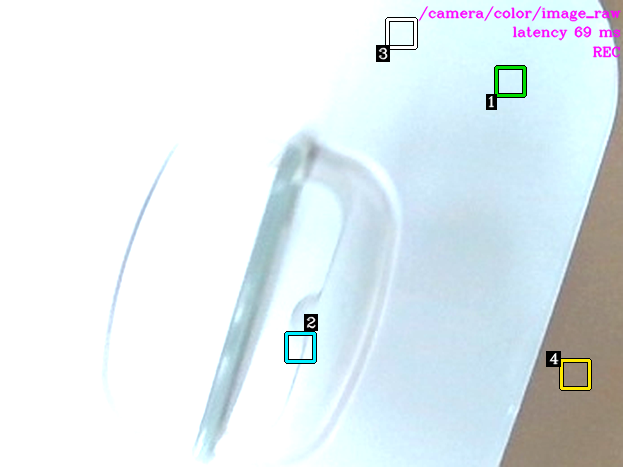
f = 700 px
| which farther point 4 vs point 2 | point 4 |
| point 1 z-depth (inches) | 11 |
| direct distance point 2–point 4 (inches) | 9 |
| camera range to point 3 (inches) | 10 |
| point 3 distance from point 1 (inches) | 2 |
